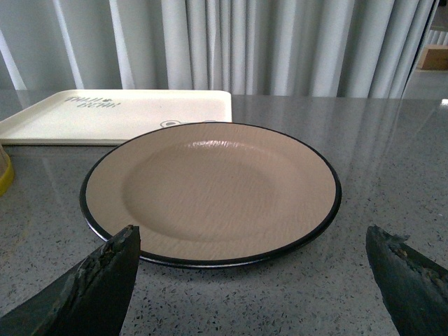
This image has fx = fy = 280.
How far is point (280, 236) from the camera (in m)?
0.187
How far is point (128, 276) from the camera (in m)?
0.093
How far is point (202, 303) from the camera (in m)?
0.190
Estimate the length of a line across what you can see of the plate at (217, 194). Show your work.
Physical size ≈ 20.5 cm
Edges: (80, 195), (341, 195)
Size in pixels = 341 − 80 = 261 px
